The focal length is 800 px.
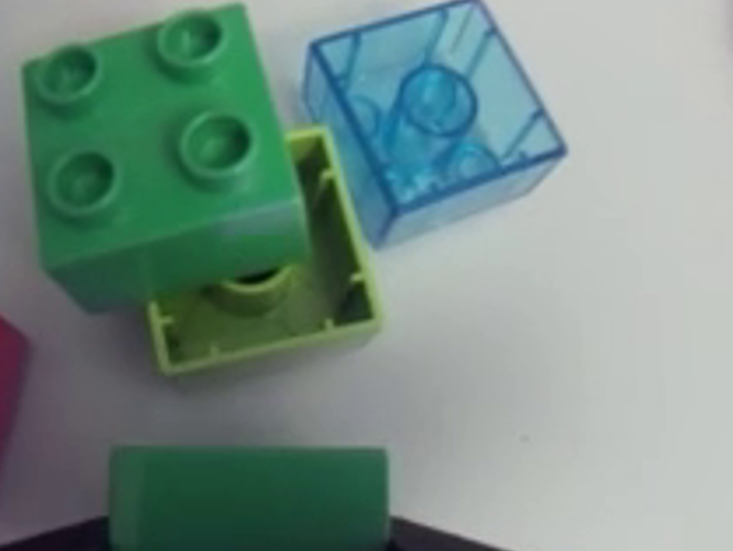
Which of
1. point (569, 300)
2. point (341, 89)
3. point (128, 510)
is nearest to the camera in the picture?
point (128, 510)

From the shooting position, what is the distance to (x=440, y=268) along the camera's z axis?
13.8cm

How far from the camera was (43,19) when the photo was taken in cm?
14.0

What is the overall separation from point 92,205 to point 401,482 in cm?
6.9

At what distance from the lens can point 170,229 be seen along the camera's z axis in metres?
0.088

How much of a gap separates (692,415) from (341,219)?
76mm

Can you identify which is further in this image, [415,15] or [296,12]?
[296,12]

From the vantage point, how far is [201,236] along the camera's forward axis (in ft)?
0.300

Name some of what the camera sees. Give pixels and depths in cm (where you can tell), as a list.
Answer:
- clear blue brick [433,110]
- dark green brick [247,521]: 9.3 cm
- lime brick [303,314]: 11.5 cm

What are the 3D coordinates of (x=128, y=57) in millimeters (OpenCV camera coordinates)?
(-30, -28, 97)

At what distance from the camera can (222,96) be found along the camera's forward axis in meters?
0.094

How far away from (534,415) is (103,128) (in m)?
0.084

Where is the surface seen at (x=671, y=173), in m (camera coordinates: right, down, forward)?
(0.061, -0.021, 0.151)

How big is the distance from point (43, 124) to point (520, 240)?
8.4 cm

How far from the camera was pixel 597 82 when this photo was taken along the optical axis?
15.4 cm

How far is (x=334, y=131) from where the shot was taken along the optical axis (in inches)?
4.97

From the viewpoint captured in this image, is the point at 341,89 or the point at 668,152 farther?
the point at 668,152

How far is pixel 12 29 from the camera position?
0.138 metres
